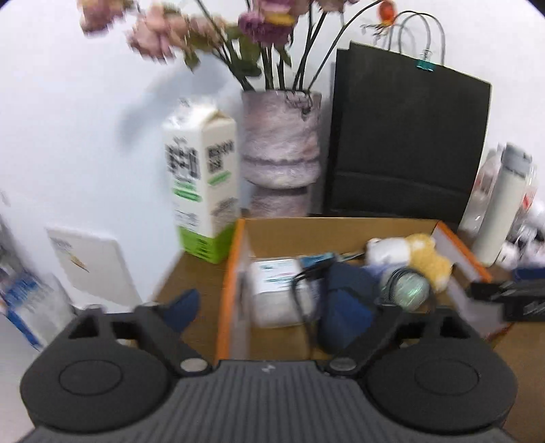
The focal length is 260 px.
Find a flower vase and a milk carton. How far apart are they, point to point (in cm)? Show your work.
Flower vase: at (281, 151), depth ≈ 35.7 cm
Milk carton: at (199, 134), depth ≈ 27.7 cm
Difference in the image plane ≈ 9.8 cm
Depth difference = 35.7 - 27.7 = 8.0 cm
Straight-line distance = √(difference in the image plane² + depth difference²) = √(9.8² + 8.0²) = 12.7 cm
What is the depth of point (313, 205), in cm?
52.5
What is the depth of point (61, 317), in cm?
91.4
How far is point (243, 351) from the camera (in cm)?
22.9
